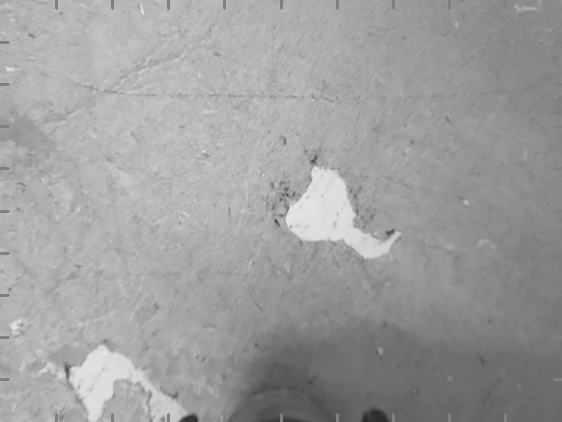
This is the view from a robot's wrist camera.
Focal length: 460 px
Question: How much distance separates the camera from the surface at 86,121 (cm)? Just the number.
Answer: 13.7

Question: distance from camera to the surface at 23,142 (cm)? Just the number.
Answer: 13.6

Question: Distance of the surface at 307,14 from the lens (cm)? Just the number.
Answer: 14.3

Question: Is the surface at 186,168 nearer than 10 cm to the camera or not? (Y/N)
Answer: N.

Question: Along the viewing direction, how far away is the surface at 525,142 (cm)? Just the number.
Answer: 13.3

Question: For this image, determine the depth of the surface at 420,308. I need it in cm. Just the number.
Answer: 12.4

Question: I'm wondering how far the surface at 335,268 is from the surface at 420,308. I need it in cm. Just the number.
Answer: 2.4

